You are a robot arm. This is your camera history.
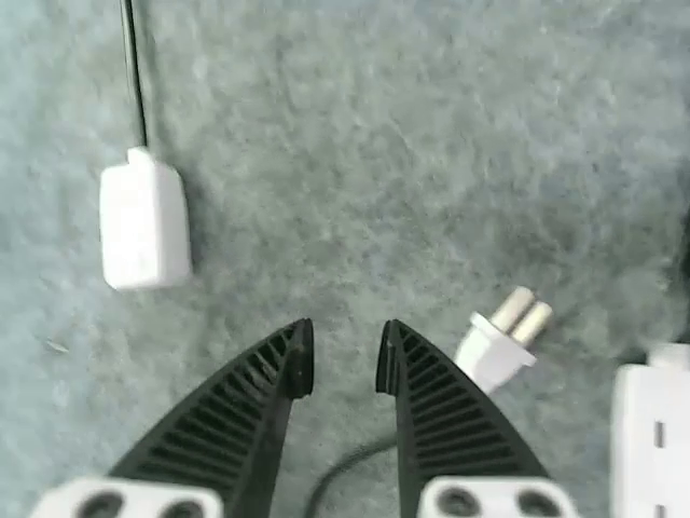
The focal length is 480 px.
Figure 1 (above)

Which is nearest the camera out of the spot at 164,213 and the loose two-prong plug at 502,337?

The loose two-prong plug at 502,337

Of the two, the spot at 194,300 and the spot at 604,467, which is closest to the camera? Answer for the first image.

The spot at 604,467

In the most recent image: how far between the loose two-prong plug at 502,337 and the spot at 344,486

81 millimetres

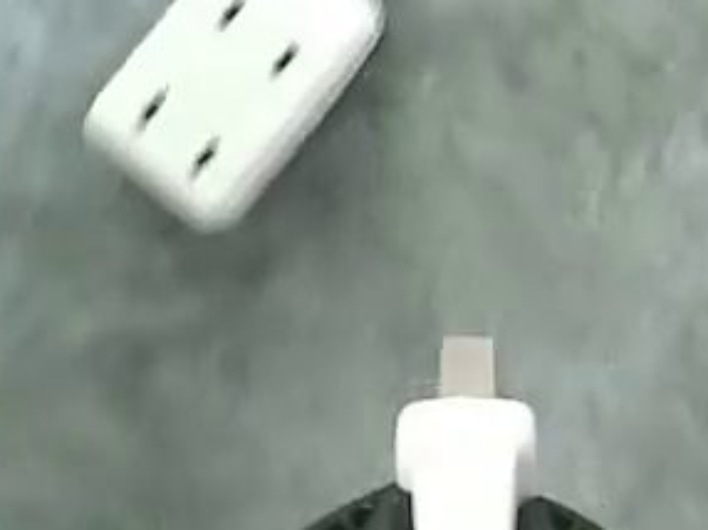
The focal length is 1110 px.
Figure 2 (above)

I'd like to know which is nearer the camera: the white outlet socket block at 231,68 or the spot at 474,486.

The spot at 474,486

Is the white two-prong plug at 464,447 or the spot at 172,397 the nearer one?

The white two-prong plug at 464,447

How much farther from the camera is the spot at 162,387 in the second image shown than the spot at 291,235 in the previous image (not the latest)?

33 millimetres

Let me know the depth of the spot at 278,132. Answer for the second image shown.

204 millimetres

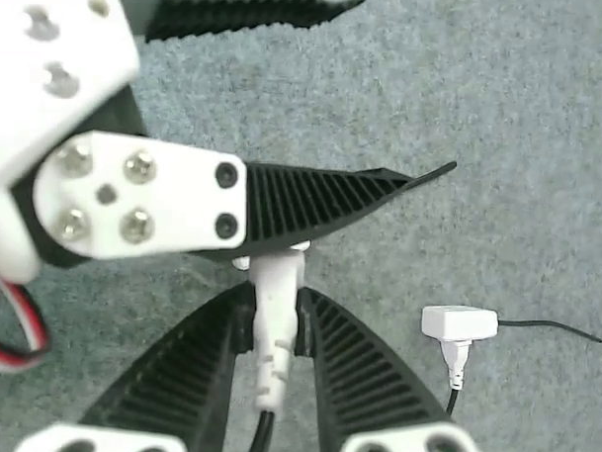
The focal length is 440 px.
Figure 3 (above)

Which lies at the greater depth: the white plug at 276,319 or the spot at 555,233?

The spot at 555,233

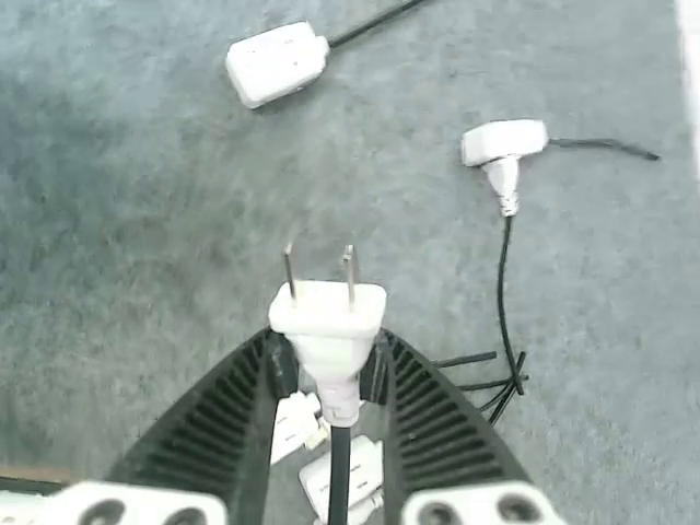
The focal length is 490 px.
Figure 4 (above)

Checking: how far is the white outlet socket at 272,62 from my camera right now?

272 millimetres

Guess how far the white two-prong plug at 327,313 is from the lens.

108 millimetres

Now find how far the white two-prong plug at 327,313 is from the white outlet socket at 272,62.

208 millimetres

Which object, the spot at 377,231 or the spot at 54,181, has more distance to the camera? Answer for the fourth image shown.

The spot at 377,231

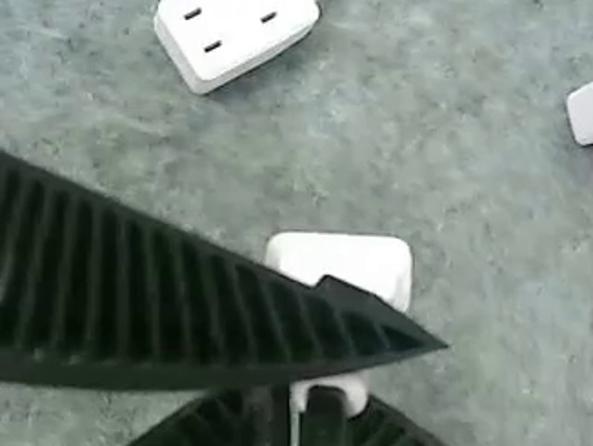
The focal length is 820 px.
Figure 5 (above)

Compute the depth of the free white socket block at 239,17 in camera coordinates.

272 millimetres

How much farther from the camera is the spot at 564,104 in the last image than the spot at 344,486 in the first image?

138 millimetres

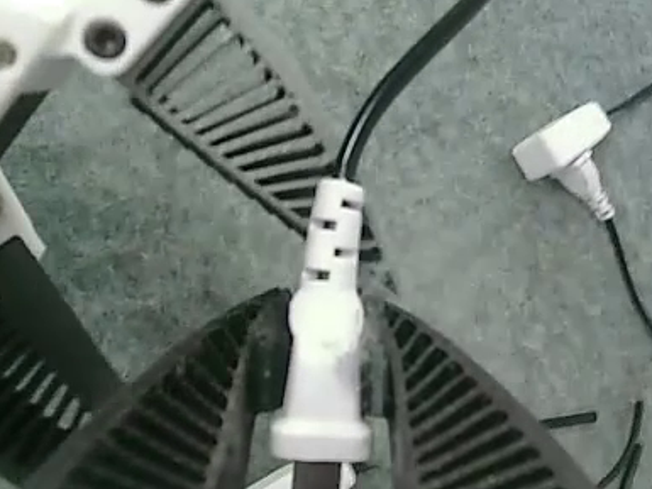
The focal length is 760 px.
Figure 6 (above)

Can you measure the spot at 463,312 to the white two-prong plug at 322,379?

269 millimetres

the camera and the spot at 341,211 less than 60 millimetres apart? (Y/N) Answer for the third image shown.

N

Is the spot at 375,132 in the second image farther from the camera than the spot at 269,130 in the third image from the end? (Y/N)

N

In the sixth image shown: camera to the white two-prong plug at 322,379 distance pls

106 millimetres

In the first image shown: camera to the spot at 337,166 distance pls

188 millimetres

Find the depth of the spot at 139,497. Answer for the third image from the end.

69 millimetres

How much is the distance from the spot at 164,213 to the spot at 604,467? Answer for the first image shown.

181 millimetres

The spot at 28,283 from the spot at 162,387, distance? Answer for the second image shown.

31 millimetres

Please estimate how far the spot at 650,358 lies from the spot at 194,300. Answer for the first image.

169 millimetres

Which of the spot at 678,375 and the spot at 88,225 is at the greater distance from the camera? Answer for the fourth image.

The spot at 678,375

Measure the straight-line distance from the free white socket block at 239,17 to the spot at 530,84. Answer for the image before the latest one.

118 millimetres

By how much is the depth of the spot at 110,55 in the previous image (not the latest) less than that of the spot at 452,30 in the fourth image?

50 millimetres

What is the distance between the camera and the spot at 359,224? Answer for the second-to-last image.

292 millimetres

